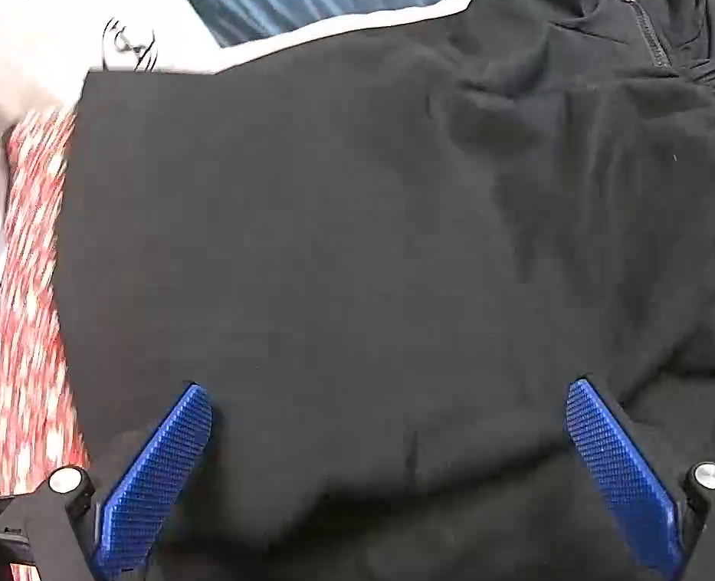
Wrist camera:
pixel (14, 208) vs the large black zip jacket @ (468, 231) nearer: the large black zip jacket @ (468, 231)
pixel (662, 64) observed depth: 9.4 inches
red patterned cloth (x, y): (23, 330)
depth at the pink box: not in view
